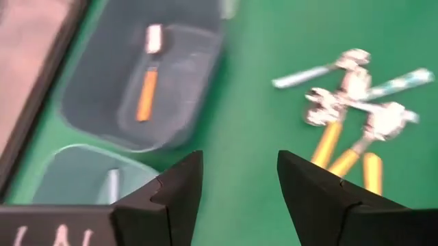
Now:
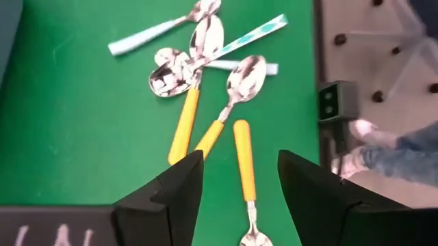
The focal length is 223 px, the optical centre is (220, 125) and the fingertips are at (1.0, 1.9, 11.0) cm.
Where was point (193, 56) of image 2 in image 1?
[339, 96]
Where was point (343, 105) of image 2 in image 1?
out of view
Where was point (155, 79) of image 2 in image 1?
[305, 110]
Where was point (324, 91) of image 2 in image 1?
out of view
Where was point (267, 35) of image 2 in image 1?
[413, 88]
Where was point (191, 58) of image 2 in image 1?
[338, 98]
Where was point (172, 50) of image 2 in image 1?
[323, 90]
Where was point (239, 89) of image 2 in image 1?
[377, 129]
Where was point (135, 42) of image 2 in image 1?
[292, 80]
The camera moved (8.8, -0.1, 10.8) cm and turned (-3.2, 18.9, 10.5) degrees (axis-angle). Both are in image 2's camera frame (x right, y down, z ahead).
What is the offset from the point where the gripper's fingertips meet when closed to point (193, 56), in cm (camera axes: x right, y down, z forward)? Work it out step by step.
In image 1: (339, 96)
Lens distortion: small
With the camera's turn undone = (339, 96) rotated by (3.2, -18.9, -10.5) degrees = (250, 74)
Disparity in x = 250 - 193 = 57 px
Pixels from centre = 250 - 220 = 30 px
Depth = (focal length * move right - pixels from centre * move ahead) / disparity = (223 * 8.8 - 30 * 10.8) / 57 = (1962.4 - 324) / 57 = 1638.4 / 57 = 28.7 cm
Right of the camera = (x - centre x) * depth / focal length = (193 - 220) * 28.7 / 223 = -3.5 cm
Down from the camera = (y - centre y) * depth / focal length = (56 - 125) * 28.7 / 223 = -8.9 cm
From the fingertips = (right, down, depth) - fingertips = (-3.5, -8.9, 28.7) - (1.0, 1.9, 11.0) = (-4.5, -10.8, 17.7) cm
Between the fingers? no
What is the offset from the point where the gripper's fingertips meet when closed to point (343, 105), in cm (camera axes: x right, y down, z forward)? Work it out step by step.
In image 1: out of view, so can't triangulate
Depth by eye ≈ 24.9 cm
Right of the camera ≈ 13.9 cm
Down from the camera ≈ -2.2 cm
From the fingertips = (right, down, depth) - fingertips = (13.9, -2.2, 24.9) - (1.0, 1.9, 11.0) = (12.9, -4.1, 13.9) cm
Between the fingers? no
